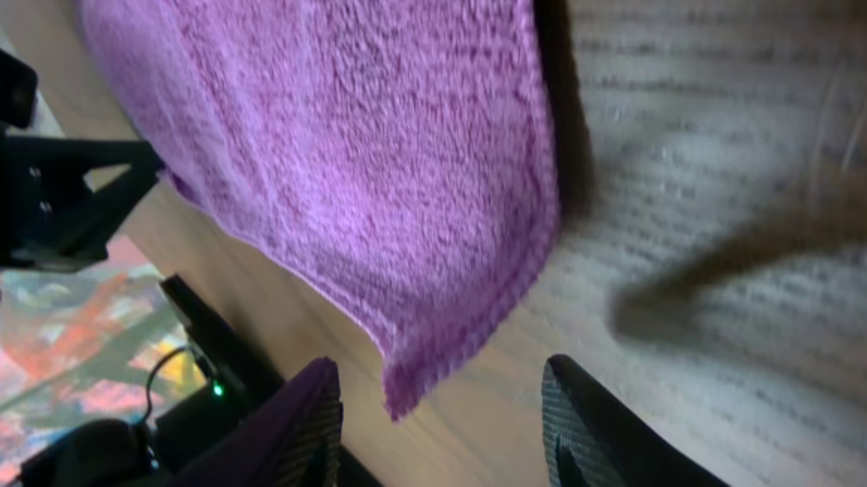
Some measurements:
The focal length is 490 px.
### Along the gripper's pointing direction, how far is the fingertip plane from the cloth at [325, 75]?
Roughly 54 millimeters.

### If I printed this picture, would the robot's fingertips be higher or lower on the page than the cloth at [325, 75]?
The robot's fingertips are lower in the picture.

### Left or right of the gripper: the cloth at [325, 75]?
Left for the cloth at [325, 75].

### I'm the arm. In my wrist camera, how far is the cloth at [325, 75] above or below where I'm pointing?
Looks like 53 millimeters up.

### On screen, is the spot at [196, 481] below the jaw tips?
Yes.

